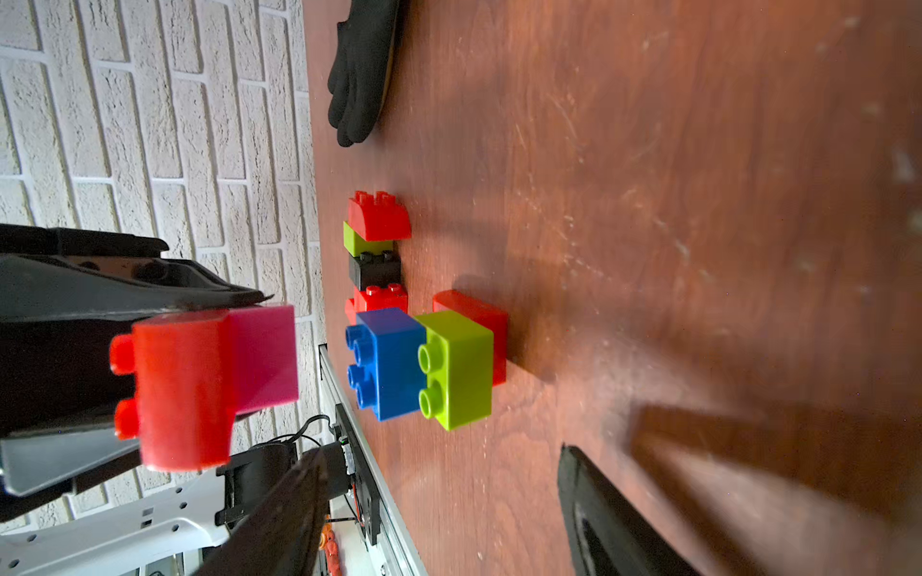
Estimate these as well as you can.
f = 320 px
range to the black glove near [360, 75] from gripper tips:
21.4 cm
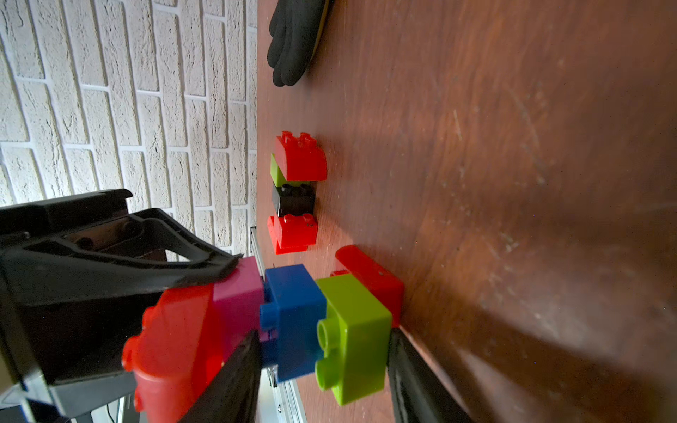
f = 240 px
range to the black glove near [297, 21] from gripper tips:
18.2 cm
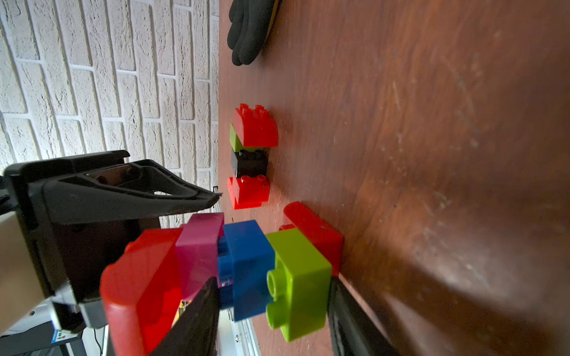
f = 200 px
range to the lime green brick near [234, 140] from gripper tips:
13.9 cm
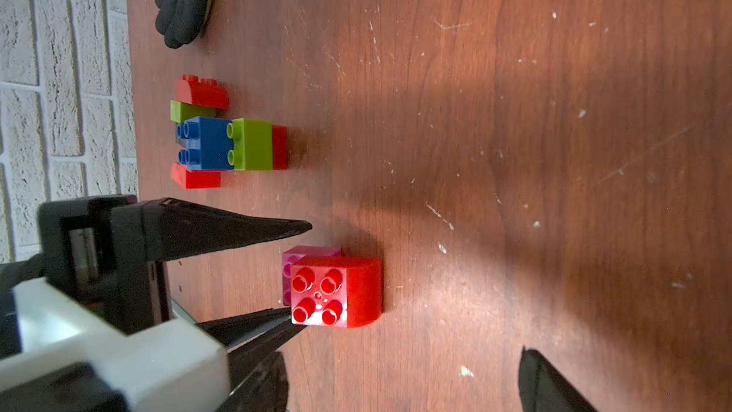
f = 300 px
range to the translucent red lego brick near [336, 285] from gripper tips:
6.7 cm
